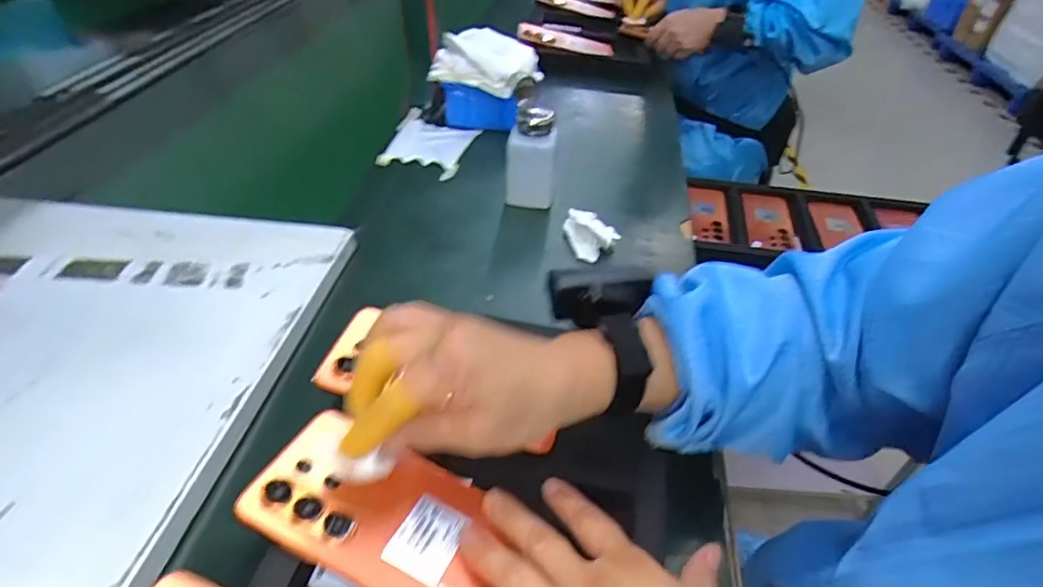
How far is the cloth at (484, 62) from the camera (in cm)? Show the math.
Edge pixels: (437, 51), (542, 75)
Actual size ~ 14.6 cm
Size in pixels = sqrt((542 - 437)**2 + (75 - 51)**2) = 108 px
Focal length ~ 560 px
Depth = focal length * actual size / size in pixels = 560 * 14.6 / 108 = 75.7 cm
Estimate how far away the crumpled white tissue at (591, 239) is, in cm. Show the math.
Edge pixels: (566, 218), (611, 251)
Actual size ~ 6.0 cm
Size in pixels = sqrt((611 - 566)**2 + (251 - 218)**2) = 56 px
Depth = focal length * actual size / size in pixels = 560 * 6.0 / 56 = 60.0 cm
